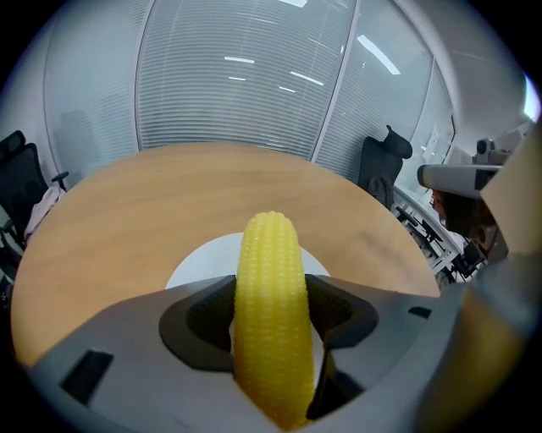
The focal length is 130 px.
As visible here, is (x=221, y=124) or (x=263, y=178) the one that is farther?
(x=221, y=124)

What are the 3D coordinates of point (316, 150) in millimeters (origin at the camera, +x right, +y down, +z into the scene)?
(290, -414, 746)

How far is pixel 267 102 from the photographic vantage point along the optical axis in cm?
52.4

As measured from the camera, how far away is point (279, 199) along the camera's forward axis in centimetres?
23.7

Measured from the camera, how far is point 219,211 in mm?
175

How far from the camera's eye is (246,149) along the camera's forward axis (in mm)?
550

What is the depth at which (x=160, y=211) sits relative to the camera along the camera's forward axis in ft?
0.475

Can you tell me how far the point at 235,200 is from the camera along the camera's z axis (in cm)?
20.3

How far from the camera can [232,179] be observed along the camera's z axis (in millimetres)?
263

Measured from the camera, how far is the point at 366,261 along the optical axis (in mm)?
150

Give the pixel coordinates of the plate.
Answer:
(199, 262)

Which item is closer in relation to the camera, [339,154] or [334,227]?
[334,227]

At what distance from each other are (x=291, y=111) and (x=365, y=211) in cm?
63.3

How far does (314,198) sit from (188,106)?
72.2 centimetres

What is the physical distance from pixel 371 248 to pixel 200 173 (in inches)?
14.37

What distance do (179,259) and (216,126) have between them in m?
0.696

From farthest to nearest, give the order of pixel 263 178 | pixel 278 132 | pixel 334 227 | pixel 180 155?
pixel 278 132
pixel 180 155
pixel 263 178
pixel 334 227

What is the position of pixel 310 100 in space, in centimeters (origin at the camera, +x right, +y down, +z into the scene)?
(21.4, -62.9, 54.0)

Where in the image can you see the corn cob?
(269, 313)
